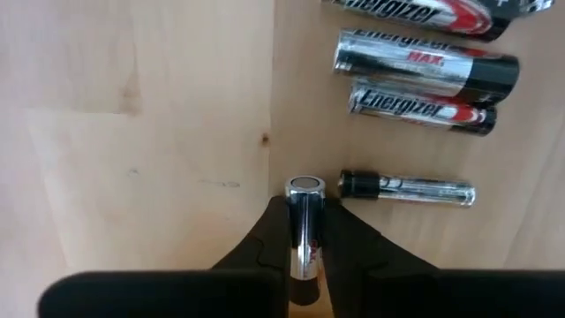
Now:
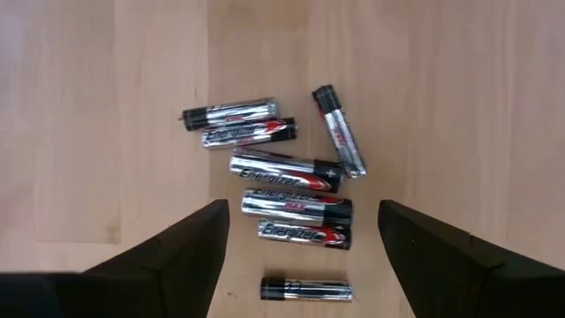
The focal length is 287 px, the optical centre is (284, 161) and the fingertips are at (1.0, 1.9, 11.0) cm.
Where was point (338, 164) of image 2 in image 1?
out of view
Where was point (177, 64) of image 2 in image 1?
out of view
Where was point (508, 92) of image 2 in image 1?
out of view
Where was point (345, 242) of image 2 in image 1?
[485, 123]
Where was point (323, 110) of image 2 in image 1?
out of view
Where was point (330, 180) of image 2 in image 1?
[497, 12]
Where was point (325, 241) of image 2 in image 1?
[453, 121]
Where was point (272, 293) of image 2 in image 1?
[362, 188]
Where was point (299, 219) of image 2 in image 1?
[424, 82]
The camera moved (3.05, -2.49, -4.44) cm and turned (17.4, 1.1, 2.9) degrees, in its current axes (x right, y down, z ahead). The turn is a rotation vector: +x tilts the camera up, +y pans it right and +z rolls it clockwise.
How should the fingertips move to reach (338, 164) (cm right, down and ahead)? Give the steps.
In image 1: out of view, so can't triangulate
Depth: about 13.0 cm
Right of the camera = (x - centre x) * depth / focal length = (338 - 284) * 13.0 / 287 = 2.4 cm
Down from the camera = (y - centre y) * depth / focal length = (164 - 161) * 13.0 / 287 = 0.1 cm
Offset = (right, down, depth) - fingertips = (2.4, 0.1, 13.0) - (1.0, 1.9, 11.0) = (1.4, -1.8, 2.0) cm
Between the fingers? no
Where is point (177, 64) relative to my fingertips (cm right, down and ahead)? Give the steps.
In image 1: out of view, so can't triangulate
Depth: about 13.6 cm
Right of the camera: about -5.2 cm
Down from the camera: about -4.7 cm
Offset = (right, down, depth) - fingertips = (-5.2, -4.7, 13.6) - (1.0, 1.9, 11.0) = (-6.2, -6.6, 2.6) cm
Between the fingers? no
